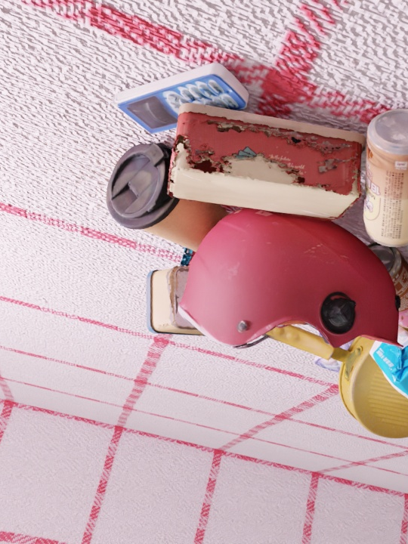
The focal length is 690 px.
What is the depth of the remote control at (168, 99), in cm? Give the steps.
Edge pixels: (126, 114), (239, 82)
Physical size across the line of sight ≈ 10.4 cm
Apparent size = √((239 − 126)² + (114 − 82)²) = 117 px
Depth = focal length × physical size / apparent size = 690 × 10.4 / 117 = 61.3 cm
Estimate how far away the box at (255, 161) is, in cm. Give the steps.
Edge pixels: (172, 150), (360, 179)
Physical size across the line of sight ≈ 17.1 cm
Apparent size = √((360 − 172)² + (179 − 150)²) = 190 px
Depth = focal length × physical size / apparent size = 690 × 17.1 / 190 = 62.1 cm
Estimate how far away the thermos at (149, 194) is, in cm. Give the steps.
Edge pixels: (117, 161), (200, 244)
Physical size across the line of sight ≈ 12.4 cm
Apparent size = √((200 − 117)² + (244 − 161)²) = 117 px
Depth = focal length × physical size / apparent size = 690 × 12.4 / 117 = 73.1 cm
